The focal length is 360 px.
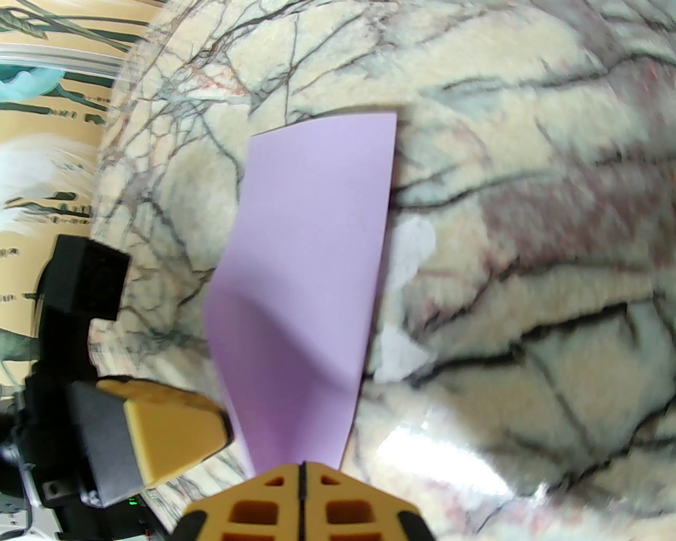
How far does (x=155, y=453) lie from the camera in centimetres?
11.4

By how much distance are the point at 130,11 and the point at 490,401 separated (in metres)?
0.67

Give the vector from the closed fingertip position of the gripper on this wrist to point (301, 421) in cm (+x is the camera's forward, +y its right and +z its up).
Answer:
(6.1, -0.5, -1.7)

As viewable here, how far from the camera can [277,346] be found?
0.17m

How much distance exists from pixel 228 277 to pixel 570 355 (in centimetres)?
16.9

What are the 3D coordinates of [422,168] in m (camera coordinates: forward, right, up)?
(0.113, 0.040, 0.036)

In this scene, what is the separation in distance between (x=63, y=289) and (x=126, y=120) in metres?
0.35

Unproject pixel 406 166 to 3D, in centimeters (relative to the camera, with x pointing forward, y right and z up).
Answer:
(11.8, 3.5, 3.8)

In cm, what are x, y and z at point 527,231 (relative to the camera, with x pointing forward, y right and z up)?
(8.8, 6.5, 1.3)

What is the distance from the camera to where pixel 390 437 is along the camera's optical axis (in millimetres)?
121

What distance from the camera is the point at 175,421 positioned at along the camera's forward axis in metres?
0.12

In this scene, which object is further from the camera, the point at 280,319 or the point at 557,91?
the point at 280,319

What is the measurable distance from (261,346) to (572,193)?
5.89 inches

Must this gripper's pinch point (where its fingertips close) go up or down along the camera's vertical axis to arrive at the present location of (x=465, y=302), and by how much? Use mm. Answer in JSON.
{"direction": "up", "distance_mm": 40}

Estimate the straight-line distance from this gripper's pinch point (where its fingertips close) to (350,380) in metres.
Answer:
0.05

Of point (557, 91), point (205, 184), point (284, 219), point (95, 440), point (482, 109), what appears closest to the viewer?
point (557, 91)

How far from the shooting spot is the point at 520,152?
88 mm

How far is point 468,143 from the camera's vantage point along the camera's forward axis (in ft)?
0.33

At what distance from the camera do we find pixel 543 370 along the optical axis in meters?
0.08

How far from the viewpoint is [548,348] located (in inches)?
3.23

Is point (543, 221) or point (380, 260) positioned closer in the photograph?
point (543, 221)

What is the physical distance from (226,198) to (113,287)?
0.08 m

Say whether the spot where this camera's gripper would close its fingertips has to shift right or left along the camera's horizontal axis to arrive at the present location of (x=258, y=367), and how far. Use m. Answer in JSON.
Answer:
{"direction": "left", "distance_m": 0.026}

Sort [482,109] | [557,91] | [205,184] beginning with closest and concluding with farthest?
1. [557,91]
2. [482,109]
3. [205,184]

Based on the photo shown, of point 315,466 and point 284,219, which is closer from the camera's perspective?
point 315,466

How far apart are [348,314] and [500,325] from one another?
2.37 inches

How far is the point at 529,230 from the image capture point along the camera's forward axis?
88 mm
